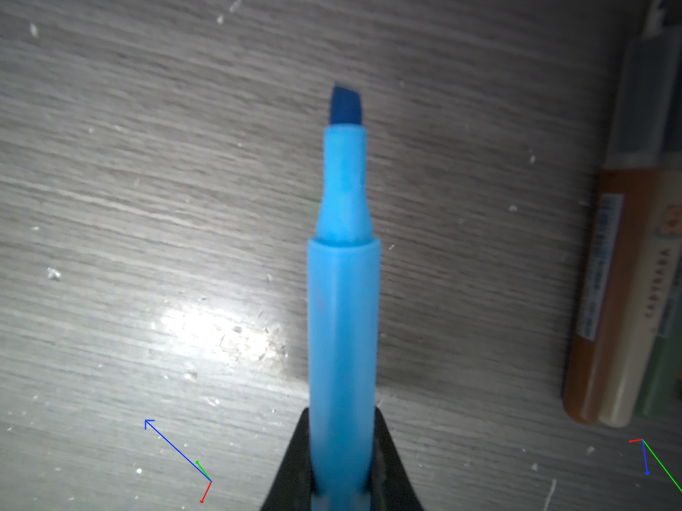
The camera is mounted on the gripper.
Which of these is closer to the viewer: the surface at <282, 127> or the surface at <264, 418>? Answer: The surface at <282, 127>
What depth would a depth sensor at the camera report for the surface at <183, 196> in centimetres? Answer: 9.4 centimetres
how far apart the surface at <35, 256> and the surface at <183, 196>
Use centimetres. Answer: 5.9 centimetres
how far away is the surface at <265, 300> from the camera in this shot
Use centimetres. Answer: 10.1 centimetres
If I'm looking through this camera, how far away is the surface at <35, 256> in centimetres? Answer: 10.0 centimetres
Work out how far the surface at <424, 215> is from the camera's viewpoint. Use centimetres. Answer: 9.2 centimetres
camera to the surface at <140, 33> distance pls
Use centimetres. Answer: 8.3 centimetres
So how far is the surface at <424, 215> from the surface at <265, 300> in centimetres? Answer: 6.1 centimetres
